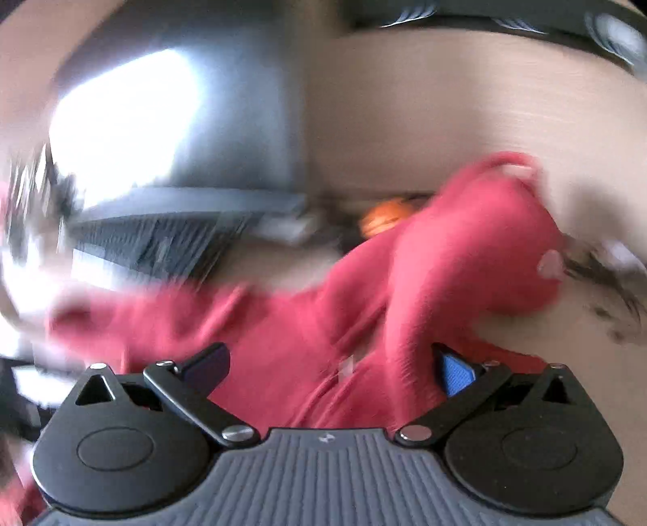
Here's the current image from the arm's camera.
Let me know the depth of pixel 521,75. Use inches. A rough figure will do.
9
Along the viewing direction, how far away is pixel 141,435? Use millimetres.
49
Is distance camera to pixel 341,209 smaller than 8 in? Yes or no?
no
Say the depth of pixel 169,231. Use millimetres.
408
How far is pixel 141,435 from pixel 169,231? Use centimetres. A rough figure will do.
42
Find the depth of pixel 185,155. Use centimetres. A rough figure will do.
32
